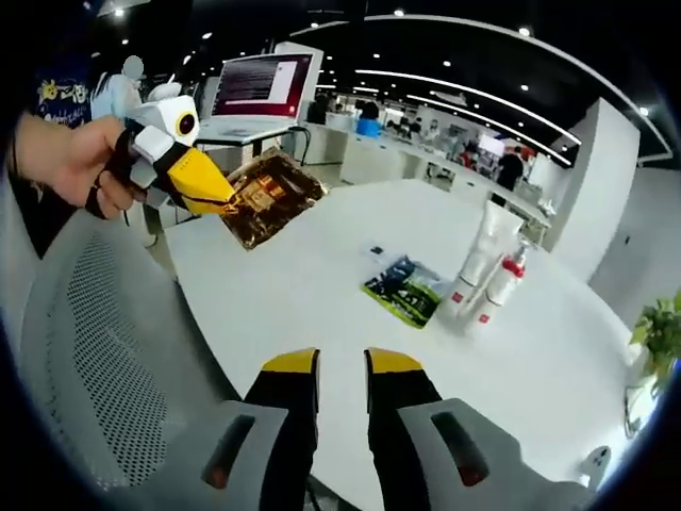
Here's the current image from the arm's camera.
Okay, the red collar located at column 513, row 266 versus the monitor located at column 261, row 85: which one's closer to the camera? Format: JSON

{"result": "red collar"}

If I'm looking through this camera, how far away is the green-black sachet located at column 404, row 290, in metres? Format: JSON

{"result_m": 0.358}

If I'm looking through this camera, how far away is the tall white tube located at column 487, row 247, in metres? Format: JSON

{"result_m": 0.265}

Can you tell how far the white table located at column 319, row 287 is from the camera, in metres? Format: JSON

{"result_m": 0.331}

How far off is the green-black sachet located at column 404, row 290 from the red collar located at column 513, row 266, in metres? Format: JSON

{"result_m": 0.180}

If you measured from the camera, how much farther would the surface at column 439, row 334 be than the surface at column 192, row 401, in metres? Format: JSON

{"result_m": 0.145}

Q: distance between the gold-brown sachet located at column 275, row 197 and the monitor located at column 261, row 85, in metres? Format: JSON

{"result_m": 0.644}

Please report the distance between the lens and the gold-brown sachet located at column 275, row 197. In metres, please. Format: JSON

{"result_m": 0.131}

